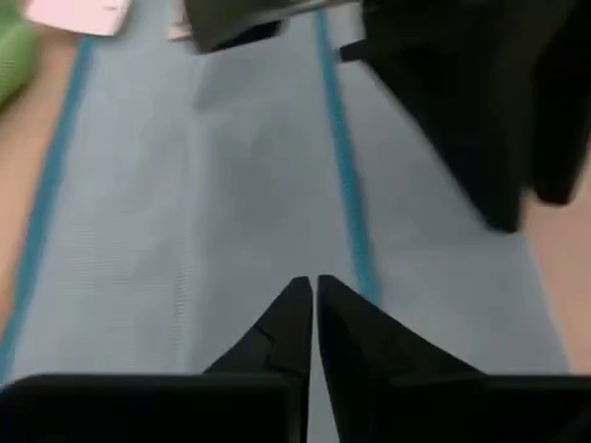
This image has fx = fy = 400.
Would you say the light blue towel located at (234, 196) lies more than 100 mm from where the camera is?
Yes

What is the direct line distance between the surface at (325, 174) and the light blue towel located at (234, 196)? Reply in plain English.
Somewhere around 39 mm.

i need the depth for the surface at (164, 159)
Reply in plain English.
173 mm or so.

